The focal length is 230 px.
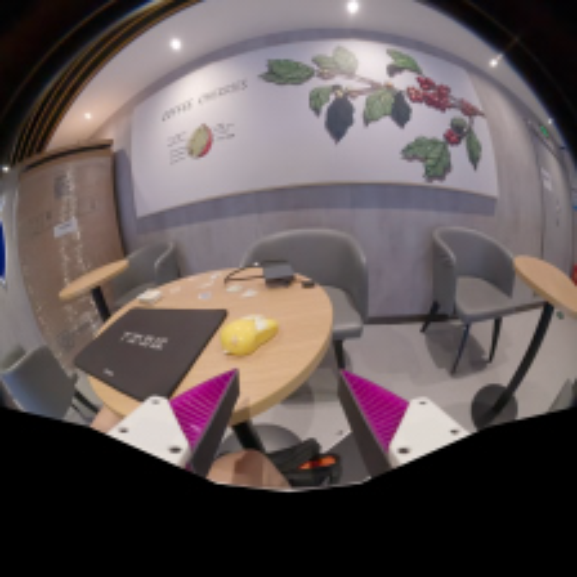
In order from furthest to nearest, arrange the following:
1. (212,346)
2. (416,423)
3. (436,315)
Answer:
(436,315)
(212,346)
(416,423)

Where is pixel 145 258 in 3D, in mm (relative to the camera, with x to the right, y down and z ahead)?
(-1291, -260, 1723)

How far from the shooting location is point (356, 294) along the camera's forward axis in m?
1.078

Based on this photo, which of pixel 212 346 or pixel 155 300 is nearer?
pixel 212 346

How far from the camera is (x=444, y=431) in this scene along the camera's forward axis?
61 millimetres

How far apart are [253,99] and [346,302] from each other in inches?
56.18

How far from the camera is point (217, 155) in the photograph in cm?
130.5

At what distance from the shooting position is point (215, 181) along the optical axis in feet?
4.575

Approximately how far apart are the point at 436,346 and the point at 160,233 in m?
2.350

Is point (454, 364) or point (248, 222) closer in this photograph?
point (454, 364)

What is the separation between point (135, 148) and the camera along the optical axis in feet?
4.346

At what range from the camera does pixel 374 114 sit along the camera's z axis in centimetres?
100.1

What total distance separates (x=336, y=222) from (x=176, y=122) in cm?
146.5

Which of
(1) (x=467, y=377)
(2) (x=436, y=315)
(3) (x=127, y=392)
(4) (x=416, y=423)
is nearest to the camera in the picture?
(4) (x=416, y=423)

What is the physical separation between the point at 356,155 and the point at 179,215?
1.370 metres

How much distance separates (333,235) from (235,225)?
72.3cm

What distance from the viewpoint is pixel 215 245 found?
1.639 meters

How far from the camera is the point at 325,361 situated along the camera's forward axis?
4.509ft

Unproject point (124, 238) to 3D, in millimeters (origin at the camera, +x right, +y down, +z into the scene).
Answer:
(-1646, -496, 1775)

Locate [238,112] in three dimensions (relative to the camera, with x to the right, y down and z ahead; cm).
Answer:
(-34.0, -117.9, 113.5)

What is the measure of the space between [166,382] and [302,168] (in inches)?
53.62

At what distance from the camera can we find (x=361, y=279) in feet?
3.283

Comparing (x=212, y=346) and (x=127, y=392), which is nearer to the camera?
(x=127, y=392)
